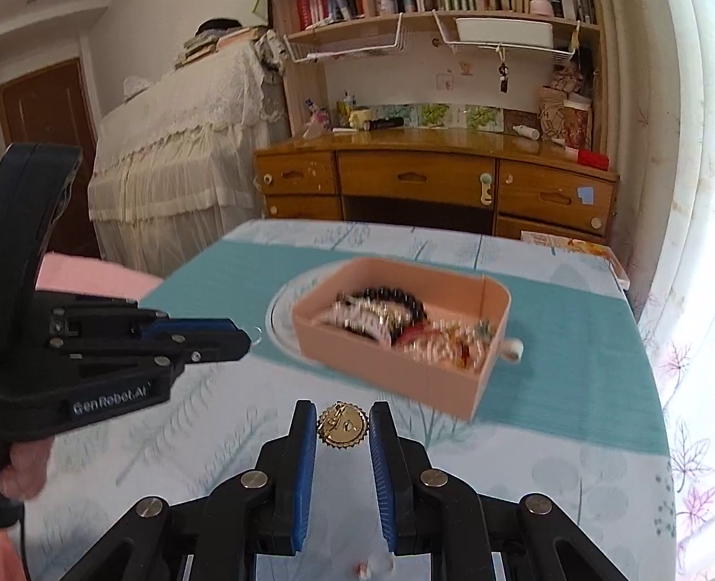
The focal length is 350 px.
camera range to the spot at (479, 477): 19 centimetres
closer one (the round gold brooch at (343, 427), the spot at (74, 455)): the round gold brooch at (343, 427)
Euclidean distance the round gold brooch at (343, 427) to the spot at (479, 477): 13 centimetres
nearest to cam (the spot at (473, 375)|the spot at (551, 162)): the spot at (473, 375)
